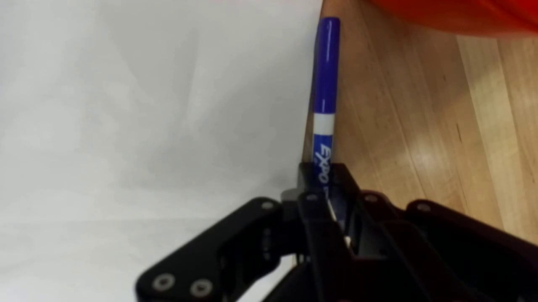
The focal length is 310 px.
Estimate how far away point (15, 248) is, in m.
0.149
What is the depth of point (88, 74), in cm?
14.0
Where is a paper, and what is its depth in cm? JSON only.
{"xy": [156, 86], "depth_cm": 14.8}
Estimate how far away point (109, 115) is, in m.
0.146
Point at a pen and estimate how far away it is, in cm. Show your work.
Pixel: (328, 41)
Opposite edges: (313, 107), (335, 108)
Span in pixels = sqrt((335 - 313)^2 + (108 - 107)^2) = 22 px
Actual span: about 1.1 cm
Distance = focal length * actual span / span in pixels = 310 * 1.1 / 22 = 15.5 cm
